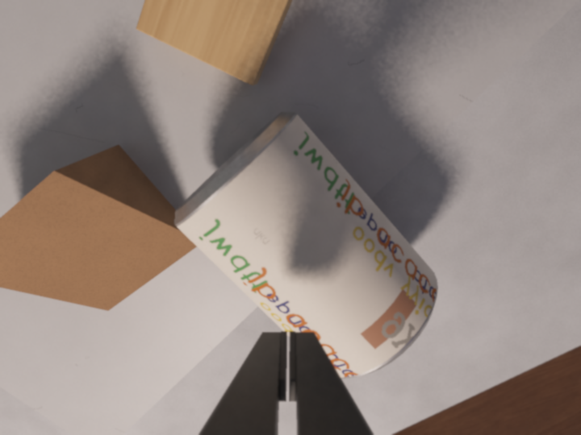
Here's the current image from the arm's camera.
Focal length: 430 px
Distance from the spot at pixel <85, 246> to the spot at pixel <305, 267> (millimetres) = 117
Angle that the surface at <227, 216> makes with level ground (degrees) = 6
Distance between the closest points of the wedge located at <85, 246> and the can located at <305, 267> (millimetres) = 18
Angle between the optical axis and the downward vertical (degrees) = 20
